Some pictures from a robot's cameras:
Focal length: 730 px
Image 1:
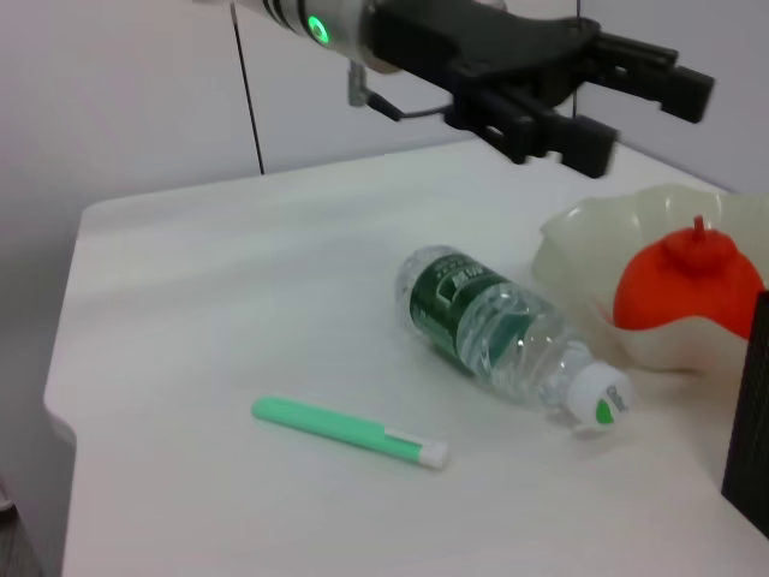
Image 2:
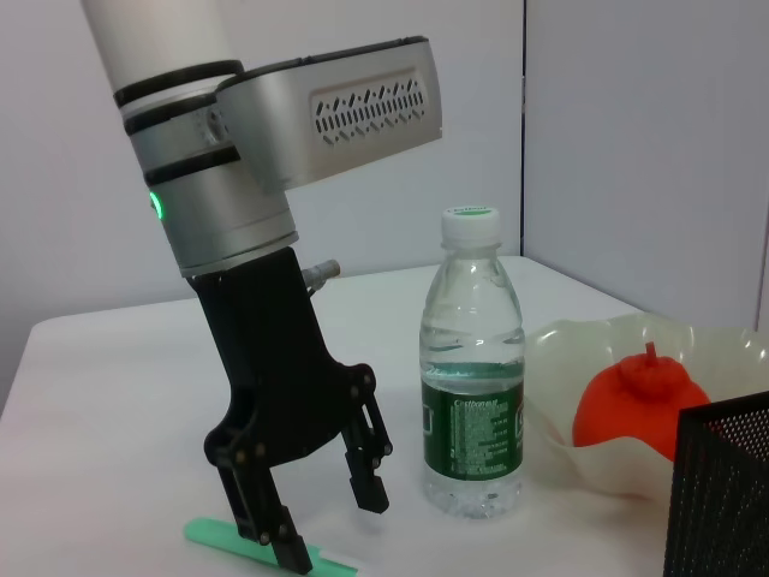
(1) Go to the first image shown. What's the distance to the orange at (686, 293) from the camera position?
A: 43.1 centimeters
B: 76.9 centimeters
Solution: A
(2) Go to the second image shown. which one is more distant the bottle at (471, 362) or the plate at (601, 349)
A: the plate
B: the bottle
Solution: A
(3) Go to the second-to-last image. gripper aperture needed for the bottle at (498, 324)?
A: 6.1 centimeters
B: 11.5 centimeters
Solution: A
